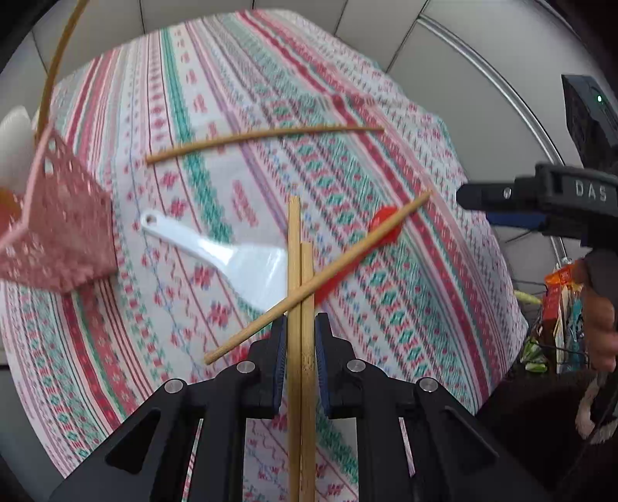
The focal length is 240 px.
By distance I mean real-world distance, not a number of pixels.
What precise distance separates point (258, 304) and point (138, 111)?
255mm

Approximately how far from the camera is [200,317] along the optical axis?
0.146 metres

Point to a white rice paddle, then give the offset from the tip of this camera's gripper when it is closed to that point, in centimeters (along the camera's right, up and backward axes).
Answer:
[240, 263], offset (-4.2, 3.3, -2.8)

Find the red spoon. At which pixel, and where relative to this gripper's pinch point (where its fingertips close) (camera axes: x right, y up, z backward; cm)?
(380,217), offset (6.7, 7.1, -6.0)

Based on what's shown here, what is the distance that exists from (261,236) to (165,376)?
12.4cm

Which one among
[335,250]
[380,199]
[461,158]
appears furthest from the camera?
[461,158]

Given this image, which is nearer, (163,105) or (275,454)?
(275,454)

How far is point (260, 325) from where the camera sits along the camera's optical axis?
13.1 cm

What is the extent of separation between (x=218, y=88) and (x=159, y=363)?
27.6 centimetres

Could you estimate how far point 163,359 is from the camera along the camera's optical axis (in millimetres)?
133

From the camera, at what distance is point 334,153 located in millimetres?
200

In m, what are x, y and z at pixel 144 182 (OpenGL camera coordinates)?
(-0.131, 0.065, -0.158)

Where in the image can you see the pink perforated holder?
[58, 232]

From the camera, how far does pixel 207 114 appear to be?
0.190 meters

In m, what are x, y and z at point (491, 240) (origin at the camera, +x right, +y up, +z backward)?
(0.234, 0.025, -0.224)

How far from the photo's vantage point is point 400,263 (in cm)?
18.8

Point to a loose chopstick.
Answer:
(321,278)

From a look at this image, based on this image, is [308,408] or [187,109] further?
[187,109]

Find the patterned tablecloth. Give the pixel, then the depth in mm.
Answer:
(386, 309), 175 mm

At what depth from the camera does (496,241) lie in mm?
227

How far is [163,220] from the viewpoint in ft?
0.507

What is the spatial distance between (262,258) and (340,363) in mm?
100
